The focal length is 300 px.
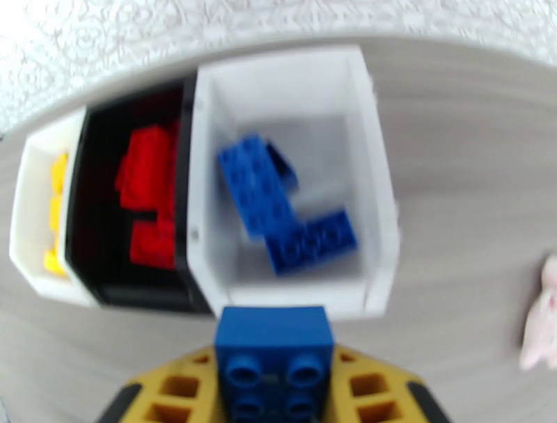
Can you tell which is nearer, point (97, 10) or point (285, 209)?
point (285, 209)

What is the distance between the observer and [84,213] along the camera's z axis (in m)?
0.204

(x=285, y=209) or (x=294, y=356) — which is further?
(x=285, y=209)

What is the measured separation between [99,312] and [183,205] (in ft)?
0.630

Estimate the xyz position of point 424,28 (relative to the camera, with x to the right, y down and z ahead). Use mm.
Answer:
(185, -231, 263)

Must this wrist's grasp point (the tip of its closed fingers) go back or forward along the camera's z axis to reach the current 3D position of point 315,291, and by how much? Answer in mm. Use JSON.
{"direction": "forward", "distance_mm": 90}

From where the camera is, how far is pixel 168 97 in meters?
0.207

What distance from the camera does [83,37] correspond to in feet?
0.833

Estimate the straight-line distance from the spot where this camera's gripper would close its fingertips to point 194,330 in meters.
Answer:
0.171

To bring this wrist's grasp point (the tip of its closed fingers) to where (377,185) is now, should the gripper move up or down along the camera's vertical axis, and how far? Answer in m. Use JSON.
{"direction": "up", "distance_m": 0.065}

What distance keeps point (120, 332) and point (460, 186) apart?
0.357 metres

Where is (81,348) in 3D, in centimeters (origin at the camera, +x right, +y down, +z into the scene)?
(-22.8, 15.9, 25.1)

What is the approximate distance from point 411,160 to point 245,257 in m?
0.164

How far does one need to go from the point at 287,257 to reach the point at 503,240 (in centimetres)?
20.1

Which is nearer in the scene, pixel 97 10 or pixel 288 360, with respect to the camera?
pixel 288 360

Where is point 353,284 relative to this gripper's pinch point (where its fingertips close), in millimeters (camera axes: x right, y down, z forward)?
(48, -3, 90)

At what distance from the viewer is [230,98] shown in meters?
0.218

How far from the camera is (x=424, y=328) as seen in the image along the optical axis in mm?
201

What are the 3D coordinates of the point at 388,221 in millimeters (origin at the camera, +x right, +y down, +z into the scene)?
(61, 4, 150)

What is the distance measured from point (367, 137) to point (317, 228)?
7.8cm

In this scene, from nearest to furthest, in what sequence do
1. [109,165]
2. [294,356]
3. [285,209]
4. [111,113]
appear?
[294,356]
[285,209]
[111,113]
[109,165]

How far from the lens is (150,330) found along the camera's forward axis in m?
0.242

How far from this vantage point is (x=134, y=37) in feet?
0.920

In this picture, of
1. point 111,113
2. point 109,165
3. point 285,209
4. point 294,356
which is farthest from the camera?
point 109,165

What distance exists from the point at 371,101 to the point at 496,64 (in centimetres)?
25.0

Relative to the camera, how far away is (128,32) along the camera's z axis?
26.9 centimetres

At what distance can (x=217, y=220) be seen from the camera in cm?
19.0
